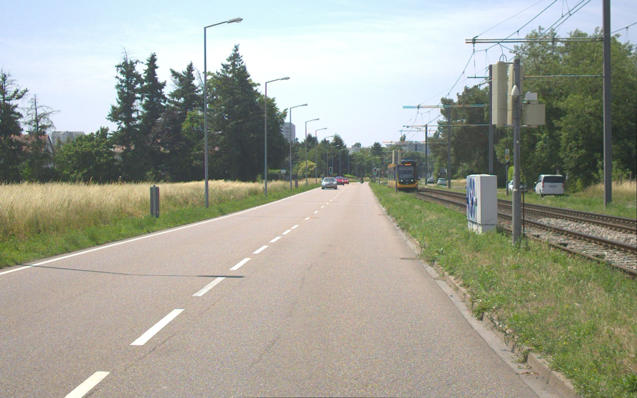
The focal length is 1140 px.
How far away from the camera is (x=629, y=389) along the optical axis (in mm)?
7286

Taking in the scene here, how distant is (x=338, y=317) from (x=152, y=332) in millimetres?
2379

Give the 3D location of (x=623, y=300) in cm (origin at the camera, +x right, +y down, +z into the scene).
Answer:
(296, 101, 1095)

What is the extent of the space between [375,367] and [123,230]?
2085 centimetres

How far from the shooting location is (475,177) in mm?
28373

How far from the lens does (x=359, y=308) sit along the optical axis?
13915 millimetres

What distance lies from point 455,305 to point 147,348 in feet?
16.6

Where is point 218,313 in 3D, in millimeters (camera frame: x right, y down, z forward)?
(-1131, 1363, 13096)

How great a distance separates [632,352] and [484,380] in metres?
1.14

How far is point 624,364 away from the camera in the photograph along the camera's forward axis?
8105 millimetres

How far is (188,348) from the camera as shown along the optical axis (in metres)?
10.3

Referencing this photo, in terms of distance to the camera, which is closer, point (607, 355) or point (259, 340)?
point (607, 355)

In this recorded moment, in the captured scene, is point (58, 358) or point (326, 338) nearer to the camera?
point (58, 358)

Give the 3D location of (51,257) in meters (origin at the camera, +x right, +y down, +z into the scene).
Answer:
(-5.07, 1.19, 21.80)

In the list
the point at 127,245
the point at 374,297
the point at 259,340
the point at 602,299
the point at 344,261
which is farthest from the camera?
the point at 127,245

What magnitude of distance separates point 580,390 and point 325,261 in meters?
13.8

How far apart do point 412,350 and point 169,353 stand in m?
2.21

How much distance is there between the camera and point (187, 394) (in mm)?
8191

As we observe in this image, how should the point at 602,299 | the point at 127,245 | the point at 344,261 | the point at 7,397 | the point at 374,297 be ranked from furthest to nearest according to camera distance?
the point at 127,245, the point at 344,261, the point at 374,297, the point at 602,299, the point at 7,397

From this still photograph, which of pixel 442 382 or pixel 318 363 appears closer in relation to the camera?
pixel 442 382

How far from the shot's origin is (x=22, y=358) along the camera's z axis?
9660 mm

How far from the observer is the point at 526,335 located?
10.2 m

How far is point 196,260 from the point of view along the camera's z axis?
71.1ft
